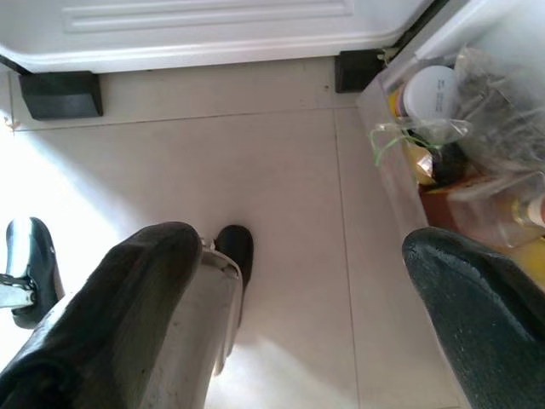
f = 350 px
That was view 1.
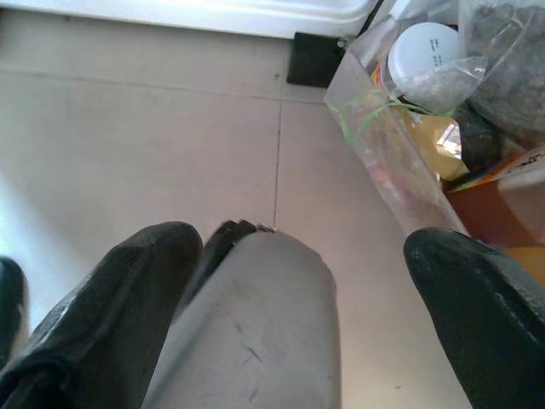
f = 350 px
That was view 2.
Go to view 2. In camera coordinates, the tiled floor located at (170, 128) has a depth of 46.0cm.
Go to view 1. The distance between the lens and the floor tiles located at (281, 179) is 60.8cm.
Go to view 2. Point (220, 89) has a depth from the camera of 46.8cm.
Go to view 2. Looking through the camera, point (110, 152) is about 45.3cm away.
